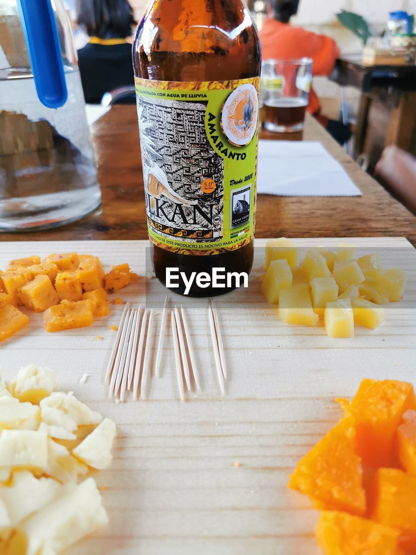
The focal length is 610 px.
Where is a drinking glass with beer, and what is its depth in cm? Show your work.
Pixel: (285, 93)
Edge pixels: (281, 132), (289, 60)
Size in pixels = √((289 − 281)² + (132 − 60)²) = 72 px
Physical size ≈ 8.4 cm
Depth = focal length × physical size / size in pixels = 610 × 8.4 / 72 = 71.2 cm
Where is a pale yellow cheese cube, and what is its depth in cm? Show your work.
Pixel: (276, 279)
Edge pixels: (268, 301), (285, 259)
Size in pixels = √((285 − 268)² + (301 − 259)²) = 45 px
Physical size ≈ 2.8 cm
Depth = focal length × physical size / size in pixels = 610 × 2.8 / 45 = 38.0 cm
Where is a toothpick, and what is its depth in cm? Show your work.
Pixel: (177, 357)
Edge pixels: (171, 310), (182, 400)
Size in pixels = √((182 − 171)² + (400 − 310)²) = 91 px
Physical size ≈ 4.9 cm
Depth = focal length × physical size / size in pixels = 610 × 4.9 / 91 = 32.8 cm
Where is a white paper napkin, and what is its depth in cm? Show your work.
Pixel: (300, 170)
Edge pixels: (258, 160), (360, 191)
Size in pixels = √((360 − 258)² + (191 − 160)²) = 107 px
Physical size ≈ 10.0 cm
Depth = focal length × physical size / size in pixels = 610 × 10.0 / 107 = 57.0 cm
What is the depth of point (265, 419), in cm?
29.2
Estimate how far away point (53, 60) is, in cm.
38.3
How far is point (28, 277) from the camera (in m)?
0.368
